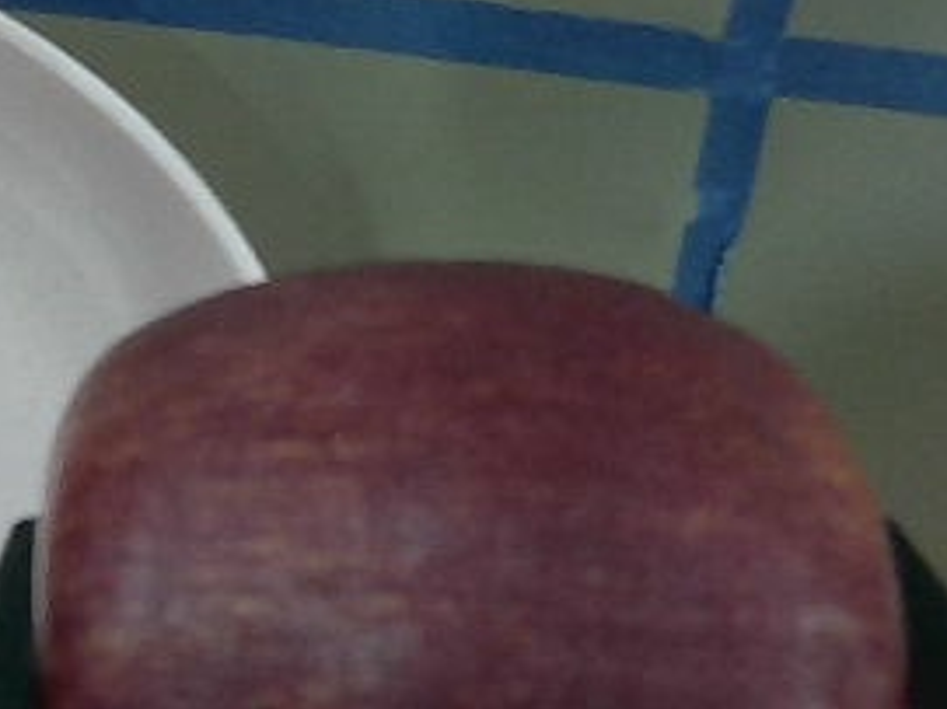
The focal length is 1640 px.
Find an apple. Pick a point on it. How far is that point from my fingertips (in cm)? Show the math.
Where the fingertips would meet: at (454, 600), depth ≈ 15.9 cm
Apple: at (473, 626), depth ≈ 10.9 cm
Ahead = object depth − fingertip depth = 10.9 − 15.9 = -5.0 cm
Right of the fingertips ≈ -0.2 cm
Down from the fingertips ≈ -1.0 cm
Total distance = √(ahead² + right² + down²) = √((-5.0)² + (-0.2)² + (-1.0)²) = 5.1 cm
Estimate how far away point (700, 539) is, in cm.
11.4
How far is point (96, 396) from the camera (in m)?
0.131
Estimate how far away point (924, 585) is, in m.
0.135
